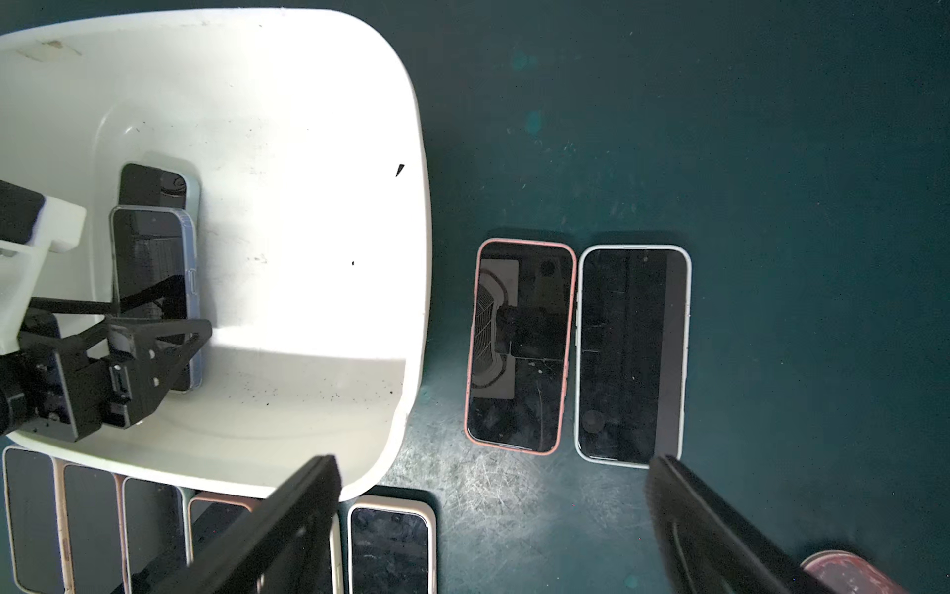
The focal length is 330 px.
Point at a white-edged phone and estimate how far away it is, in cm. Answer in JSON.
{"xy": [632, 355], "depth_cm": 24.8}
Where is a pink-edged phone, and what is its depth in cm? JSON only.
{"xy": [518, 345], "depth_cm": 25.8}
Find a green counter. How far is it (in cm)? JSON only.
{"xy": [770, 154], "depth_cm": 23.1}
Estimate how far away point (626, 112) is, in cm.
24.2
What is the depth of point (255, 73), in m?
0.28
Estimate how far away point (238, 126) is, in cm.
29.3
